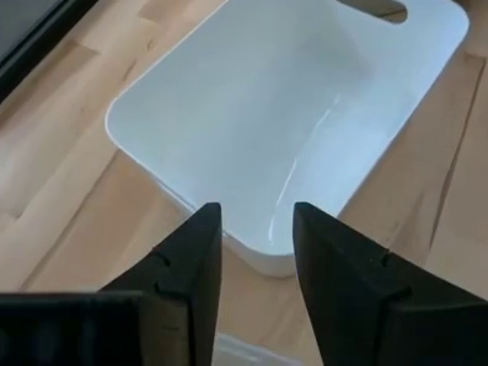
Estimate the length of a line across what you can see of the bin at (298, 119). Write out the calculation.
Actual size ≈ 15.5 cm
Opposite edges: (204, 20), (381, 156)
Size in the image = √((381 - 204)² + (156 - 20)²) = 223 px
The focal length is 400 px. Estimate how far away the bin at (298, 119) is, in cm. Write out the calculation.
Distance = focal length × actual size / size in the image = 400 × 15.5 / 223 = 27.8 cm
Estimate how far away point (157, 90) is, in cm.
25.7
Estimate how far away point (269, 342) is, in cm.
23.8
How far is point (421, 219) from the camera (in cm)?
26.0
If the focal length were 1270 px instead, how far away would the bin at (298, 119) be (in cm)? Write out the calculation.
Distance = focal length × actual size / size in the image = 1270 × 15.5 / 223 = 88.3 cm
